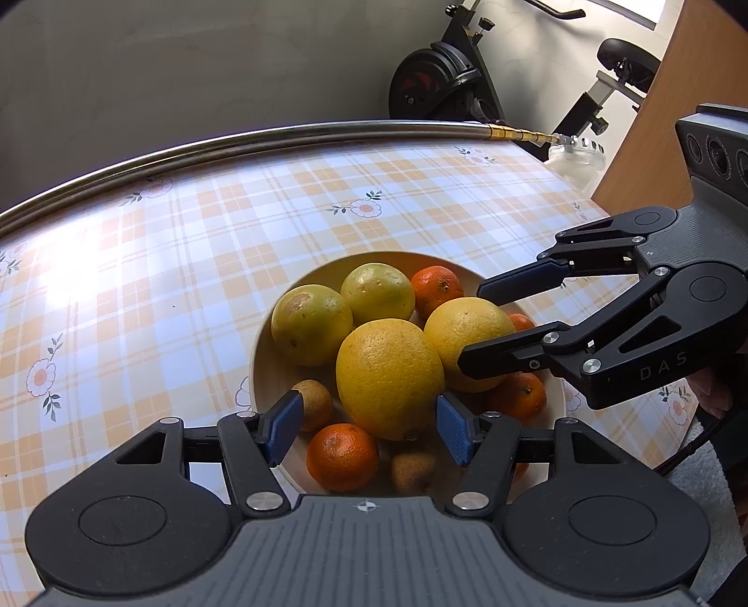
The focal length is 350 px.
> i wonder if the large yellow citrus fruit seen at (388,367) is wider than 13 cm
Nope.
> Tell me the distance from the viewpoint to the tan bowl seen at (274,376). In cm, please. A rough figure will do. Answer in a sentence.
Along the camera's viewing axis, the tan bowl seen at (274,376) is 19 cm out.
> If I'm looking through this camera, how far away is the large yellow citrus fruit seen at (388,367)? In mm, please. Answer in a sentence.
From the viewpoint of this photo, the large yellow citrus fruit seen at (388,367) is 157 mm away.
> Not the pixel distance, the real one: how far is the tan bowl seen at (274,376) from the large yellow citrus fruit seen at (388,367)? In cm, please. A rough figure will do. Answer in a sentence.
Going straight from the tan bowl seen at (274,376) to the large yellow citrus fruit seen at (388,367) covers 7 cm.
